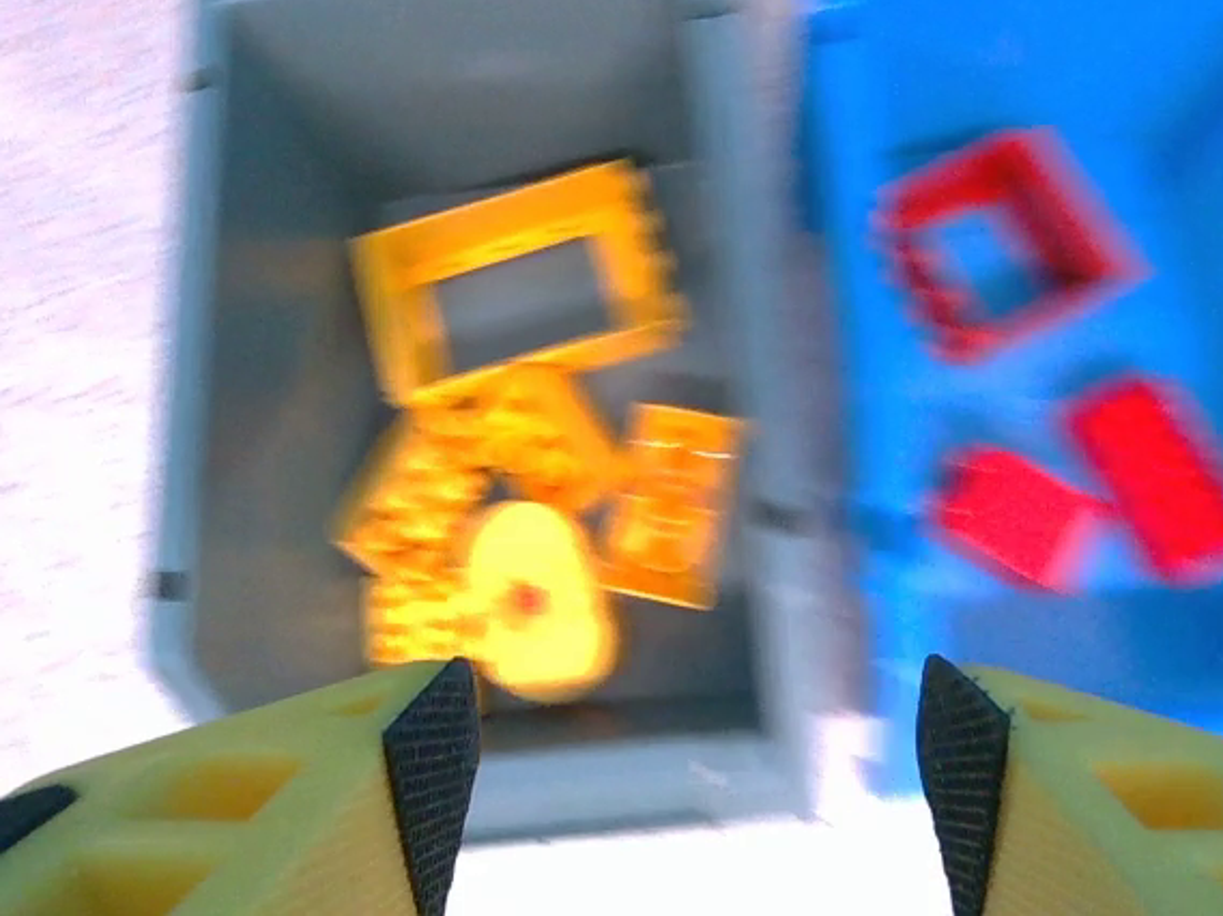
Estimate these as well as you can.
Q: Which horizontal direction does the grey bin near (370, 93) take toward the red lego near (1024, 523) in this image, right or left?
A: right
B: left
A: A
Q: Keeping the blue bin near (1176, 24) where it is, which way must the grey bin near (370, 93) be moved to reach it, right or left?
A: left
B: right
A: B
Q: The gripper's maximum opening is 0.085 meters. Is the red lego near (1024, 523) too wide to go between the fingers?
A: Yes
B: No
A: B
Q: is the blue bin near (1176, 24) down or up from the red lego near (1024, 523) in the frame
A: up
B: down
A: A
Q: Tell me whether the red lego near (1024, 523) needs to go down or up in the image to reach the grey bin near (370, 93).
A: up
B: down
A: A
